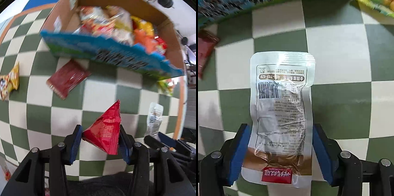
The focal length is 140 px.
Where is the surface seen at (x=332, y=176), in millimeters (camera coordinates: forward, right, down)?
(68, 21, 42)

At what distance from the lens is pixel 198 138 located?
0.820ft

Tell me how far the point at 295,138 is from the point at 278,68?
0.201 ft

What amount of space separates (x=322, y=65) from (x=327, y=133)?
8.4cm

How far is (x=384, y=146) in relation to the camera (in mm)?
158

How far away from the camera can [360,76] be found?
0.516ft

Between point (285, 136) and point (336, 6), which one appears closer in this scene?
point (285, 136)

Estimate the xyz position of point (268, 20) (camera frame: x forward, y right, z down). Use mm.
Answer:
(177, -37, -108)

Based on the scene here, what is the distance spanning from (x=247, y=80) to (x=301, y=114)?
0.372ft

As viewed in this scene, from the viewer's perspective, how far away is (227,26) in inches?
7.71

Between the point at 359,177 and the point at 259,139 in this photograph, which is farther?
the point at 259,139

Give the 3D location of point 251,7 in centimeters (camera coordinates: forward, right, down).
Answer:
(17.1, -6.2, -13.1)

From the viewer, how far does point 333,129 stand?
0.17 metres

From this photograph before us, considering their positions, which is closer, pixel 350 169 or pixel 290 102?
pixel 350 169

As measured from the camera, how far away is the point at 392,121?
0.499 feet

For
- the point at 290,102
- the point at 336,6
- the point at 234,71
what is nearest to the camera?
the point at 290,102

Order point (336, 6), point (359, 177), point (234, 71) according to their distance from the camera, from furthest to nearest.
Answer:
1. point (234, 71)
2. point (336, 6)
3. point (359, 177)

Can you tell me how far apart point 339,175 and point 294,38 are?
15.9 cm

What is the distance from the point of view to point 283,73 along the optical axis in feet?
0.36

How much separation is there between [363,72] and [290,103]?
0.10m

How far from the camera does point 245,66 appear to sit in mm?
194

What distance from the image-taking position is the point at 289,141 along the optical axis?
124 millimetres

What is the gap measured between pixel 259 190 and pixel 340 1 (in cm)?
33.3
